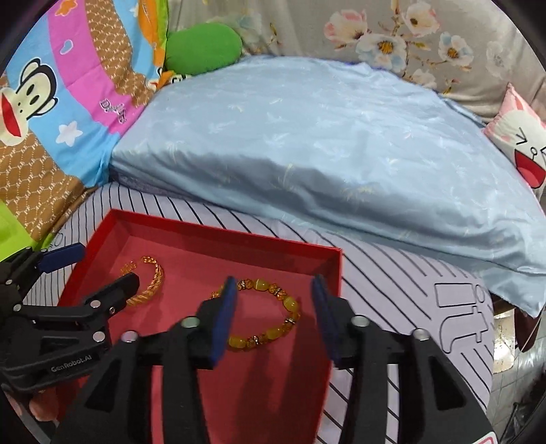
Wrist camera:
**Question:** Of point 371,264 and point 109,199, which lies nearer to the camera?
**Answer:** Checking point 371,264 against point 109,199, the one with less depth is point 371,264.

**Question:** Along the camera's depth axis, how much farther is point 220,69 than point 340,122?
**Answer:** Taking point 340,122 as the reference, point 220,69 is farther away by 0.335 m.

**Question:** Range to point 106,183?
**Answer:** The camera is separated from point 106,183 by 0.328 m.

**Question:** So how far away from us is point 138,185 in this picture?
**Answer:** Looking through the camera, point 138,185 is about 0.325 m away.

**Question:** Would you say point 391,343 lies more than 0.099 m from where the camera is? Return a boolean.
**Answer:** false

